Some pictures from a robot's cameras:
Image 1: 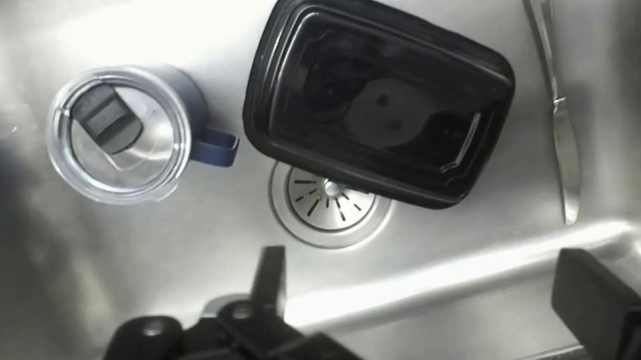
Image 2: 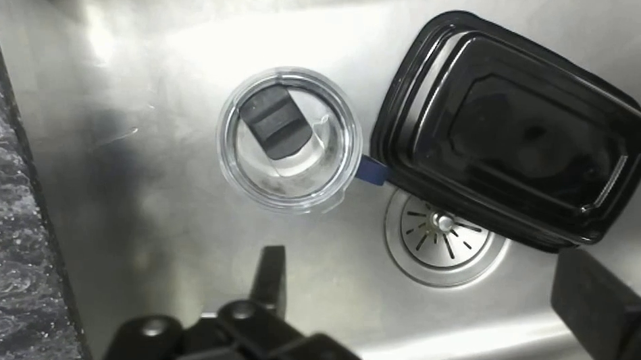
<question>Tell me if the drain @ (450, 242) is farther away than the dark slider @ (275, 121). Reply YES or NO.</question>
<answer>YES.</answer>
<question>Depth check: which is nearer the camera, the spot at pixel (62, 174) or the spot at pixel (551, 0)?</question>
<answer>The spot at pixel (62, 174).</answer>
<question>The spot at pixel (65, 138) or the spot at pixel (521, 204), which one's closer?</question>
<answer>The spot at pixel (65, 138).</answer>
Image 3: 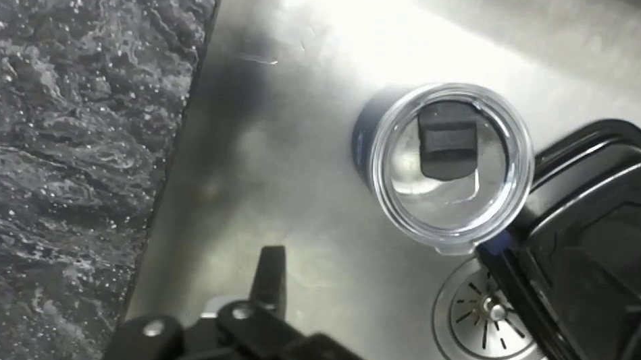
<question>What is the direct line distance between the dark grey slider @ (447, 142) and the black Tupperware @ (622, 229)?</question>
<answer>Around 0.166 m.</answer>
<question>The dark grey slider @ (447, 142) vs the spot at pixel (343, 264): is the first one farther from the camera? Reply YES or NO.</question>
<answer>NO.</answer>
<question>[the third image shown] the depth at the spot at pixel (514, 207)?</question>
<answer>Around 0.271 m.</answer>
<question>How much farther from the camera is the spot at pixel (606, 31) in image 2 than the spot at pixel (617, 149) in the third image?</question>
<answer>0.060 m.</answer>
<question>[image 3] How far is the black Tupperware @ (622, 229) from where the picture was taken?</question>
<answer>Around 0.337 m.</answer>
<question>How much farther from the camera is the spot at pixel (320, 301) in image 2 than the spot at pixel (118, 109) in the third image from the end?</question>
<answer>0.109 m.</answer>
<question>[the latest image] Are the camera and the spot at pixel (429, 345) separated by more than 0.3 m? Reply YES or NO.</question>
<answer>YES.</answer>
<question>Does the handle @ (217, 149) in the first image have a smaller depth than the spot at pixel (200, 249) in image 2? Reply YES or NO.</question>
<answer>YES.</answer>
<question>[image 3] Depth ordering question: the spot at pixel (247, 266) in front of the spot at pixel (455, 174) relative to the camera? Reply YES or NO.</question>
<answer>NO.</answer>
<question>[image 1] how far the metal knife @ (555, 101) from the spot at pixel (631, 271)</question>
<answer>Around 0.167 m.</answer>
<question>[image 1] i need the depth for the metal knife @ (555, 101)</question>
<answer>Around 0.440 m.</answer>
